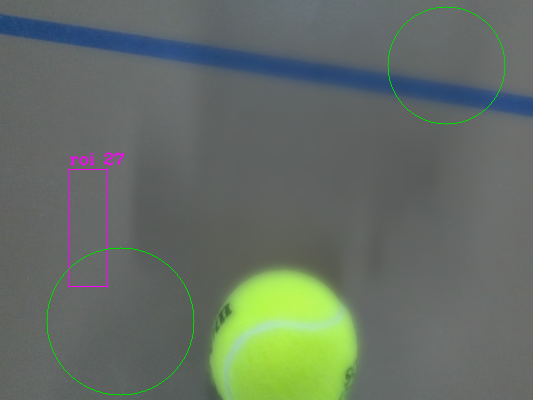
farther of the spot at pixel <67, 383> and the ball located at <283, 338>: the spot at pixel <67, 383>
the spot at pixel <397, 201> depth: 213 millimeters
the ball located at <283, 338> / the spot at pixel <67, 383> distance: 147 millimeters
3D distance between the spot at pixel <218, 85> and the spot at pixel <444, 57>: 123 millimeters
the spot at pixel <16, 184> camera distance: 211 millimeters
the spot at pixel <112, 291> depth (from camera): 216 millimeters
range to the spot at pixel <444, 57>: 207 millimeters
